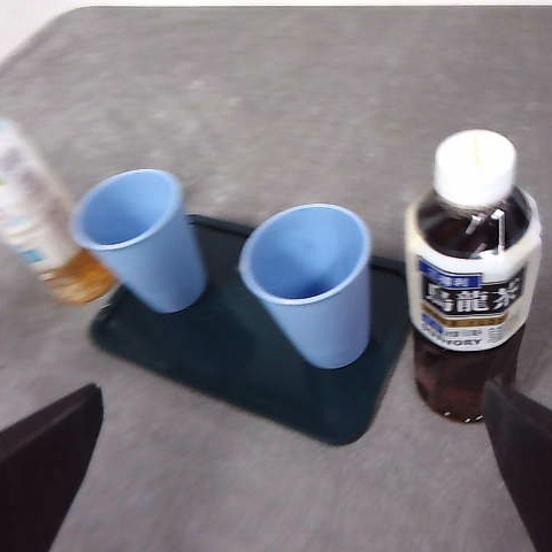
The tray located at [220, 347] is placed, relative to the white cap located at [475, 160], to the left in this shot.
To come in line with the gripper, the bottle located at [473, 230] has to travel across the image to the left.
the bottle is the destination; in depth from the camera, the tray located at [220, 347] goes closer
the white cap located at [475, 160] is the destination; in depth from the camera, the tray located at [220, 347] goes closer
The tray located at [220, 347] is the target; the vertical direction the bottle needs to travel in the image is down.
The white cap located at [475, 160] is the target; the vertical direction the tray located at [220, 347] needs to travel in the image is up.
